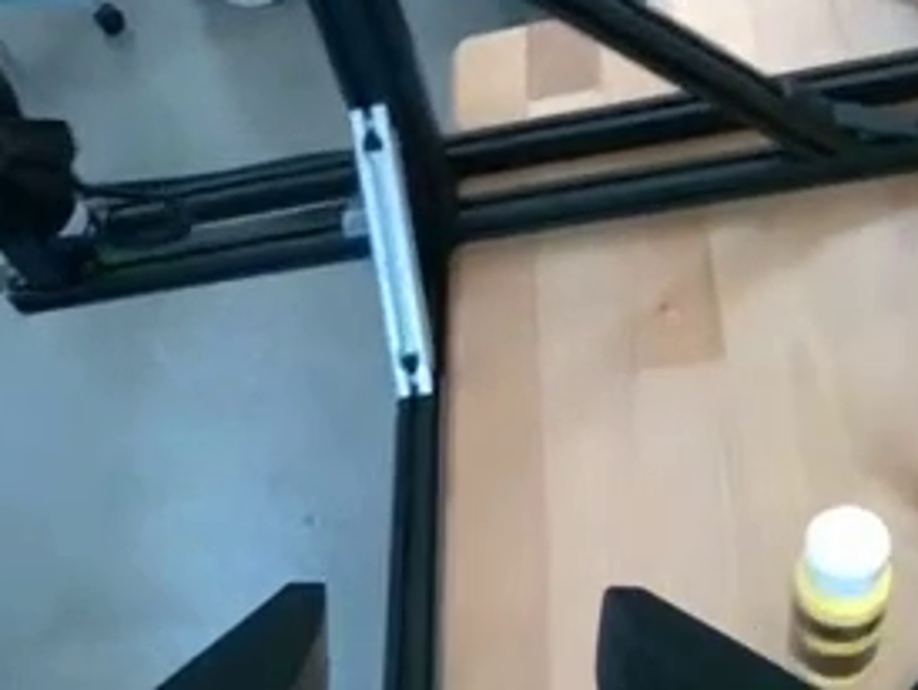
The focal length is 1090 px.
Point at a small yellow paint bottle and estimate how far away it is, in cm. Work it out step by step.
Position in the image: (842, 571)
Edges: (794, 591), (884, 597)
Size in pixels = sqrt((884 - 794)^2 + (597 - 591)^2) = 90 px
Physical size ≈ 3.0 cm
Depth = focal length * physical size / size in pixels = 1090 * 3.0 / 90 = 36.3 cm
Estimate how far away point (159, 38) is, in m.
2.390
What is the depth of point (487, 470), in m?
0.553
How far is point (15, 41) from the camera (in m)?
2.546
